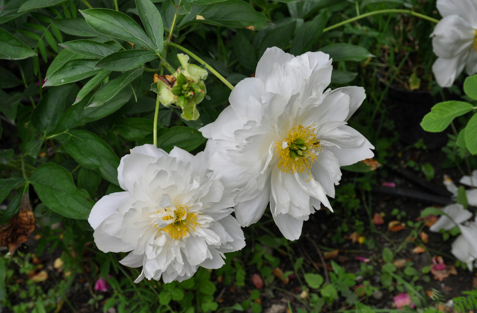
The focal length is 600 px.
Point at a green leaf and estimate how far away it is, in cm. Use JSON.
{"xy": [90, 113], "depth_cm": 55.4}
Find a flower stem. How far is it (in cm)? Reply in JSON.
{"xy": [380, 12], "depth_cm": 66.7}
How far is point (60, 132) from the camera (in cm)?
57.0
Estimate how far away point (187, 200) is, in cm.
47.4
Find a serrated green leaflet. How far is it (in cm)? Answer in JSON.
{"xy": [117, 26], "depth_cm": 47.5}
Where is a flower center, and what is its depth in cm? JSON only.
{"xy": [298, 150], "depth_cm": 50.4}
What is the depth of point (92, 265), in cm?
82.8
